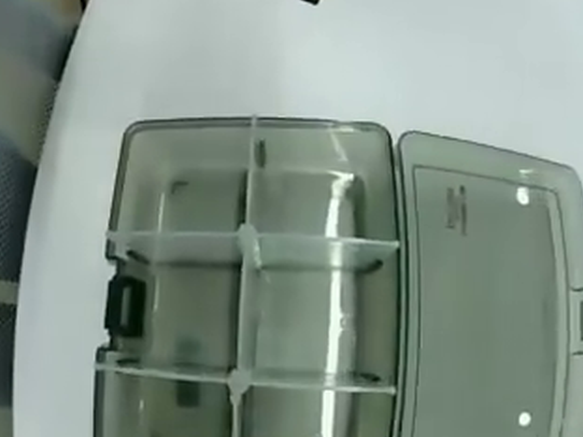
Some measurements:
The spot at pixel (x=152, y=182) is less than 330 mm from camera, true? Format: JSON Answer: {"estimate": true}
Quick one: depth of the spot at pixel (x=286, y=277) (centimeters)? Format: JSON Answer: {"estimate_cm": 18.8}
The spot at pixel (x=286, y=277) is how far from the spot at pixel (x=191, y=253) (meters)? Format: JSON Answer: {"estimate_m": 0.047}
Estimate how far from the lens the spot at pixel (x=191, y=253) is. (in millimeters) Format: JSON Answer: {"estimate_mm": 177}
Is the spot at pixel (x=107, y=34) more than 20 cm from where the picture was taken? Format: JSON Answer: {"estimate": true}
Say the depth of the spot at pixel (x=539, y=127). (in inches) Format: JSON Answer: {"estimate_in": 8.8}
